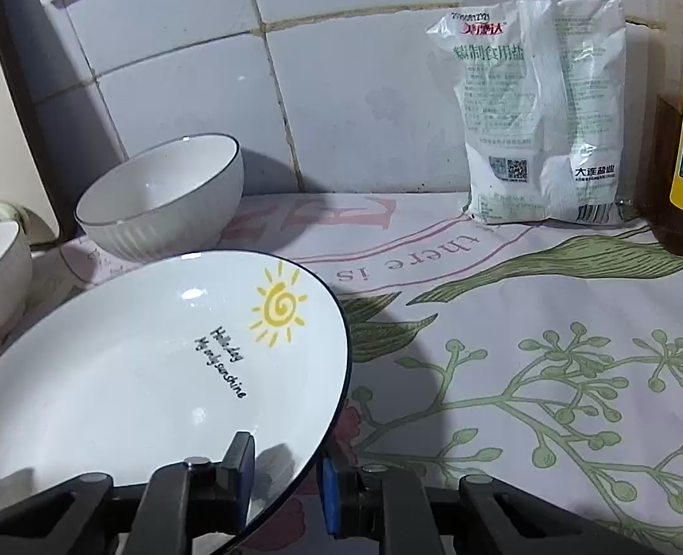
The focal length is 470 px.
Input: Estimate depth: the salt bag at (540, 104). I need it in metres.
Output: Relative to the camera, the salt bag at (540, 104) sits at a depth of 0.234 metres.
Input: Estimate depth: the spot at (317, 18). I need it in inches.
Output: In camera coordinates, the spot at (317, 18) has a depth of 10.7 inches.
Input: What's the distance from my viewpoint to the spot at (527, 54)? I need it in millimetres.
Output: The camera is separated from the spot at (527, 54) by 226 millimetres.
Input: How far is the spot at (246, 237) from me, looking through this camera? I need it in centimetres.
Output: From the viewpoint of this photo, the spot at (246, 237) is 31.4 centimetres away.
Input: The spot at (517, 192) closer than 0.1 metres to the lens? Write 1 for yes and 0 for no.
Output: 0
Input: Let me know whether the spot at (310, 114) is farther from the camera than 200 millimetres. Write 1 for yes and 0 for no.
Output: 1
